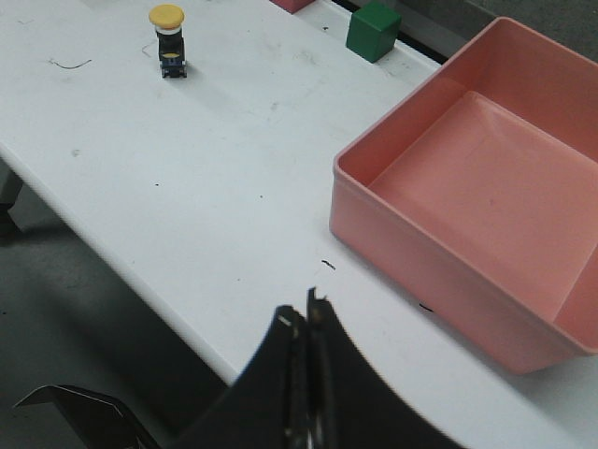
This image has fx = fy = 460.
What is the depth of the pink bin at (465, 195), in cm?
46.0
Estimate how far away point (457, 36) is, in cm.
60.5
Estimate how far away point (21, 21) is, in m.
0.589
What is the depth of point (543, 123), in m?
0.554
